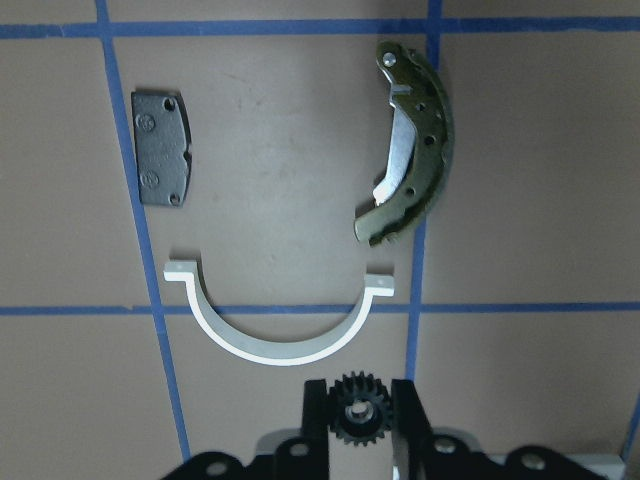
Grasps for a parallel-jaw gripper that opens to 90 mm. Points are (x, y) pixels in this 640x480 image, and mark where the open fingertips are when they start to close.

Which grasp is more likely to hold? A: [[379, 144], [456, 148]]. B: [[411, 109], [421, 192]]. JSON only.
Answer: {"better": "A", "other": "too_narrow"}

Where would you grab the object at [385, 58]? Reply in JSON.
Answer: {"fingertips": [[374, 148], [458, 156]]}

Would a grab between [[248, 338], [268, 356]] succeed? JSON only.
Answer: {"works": false, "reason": "too_narrow"}

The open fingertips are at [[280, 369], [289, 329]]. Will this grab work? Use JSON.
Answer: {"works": true}

